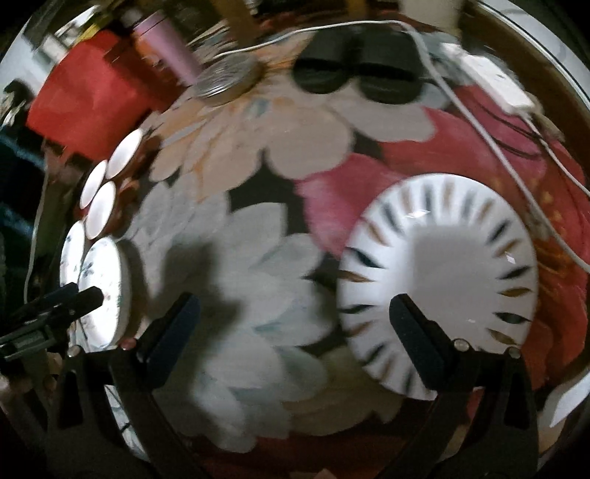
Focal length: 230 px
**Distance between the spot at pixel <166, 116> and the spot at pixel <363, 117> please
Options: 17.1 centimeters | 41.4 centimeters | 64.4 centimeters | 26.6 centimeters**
41.4 centimeters

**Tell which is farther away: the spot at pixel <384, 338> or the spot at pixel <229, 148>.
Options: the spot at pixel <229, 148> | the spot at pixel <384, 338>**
the spot at pixel <229, 148>

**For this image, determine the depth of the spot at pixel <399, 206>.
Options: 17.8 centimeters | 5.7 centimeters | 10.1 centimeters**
17.8 centimeters

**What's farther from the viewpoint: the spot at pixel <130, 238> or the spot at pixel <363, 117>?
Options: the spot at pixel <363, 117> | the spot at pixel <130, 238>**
the spot at pixel <130, 238>

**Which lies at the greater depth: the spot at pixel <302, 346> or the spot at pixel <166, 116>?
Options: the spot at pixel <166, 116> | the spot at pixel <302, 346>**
the spot at pixel <166, 116>

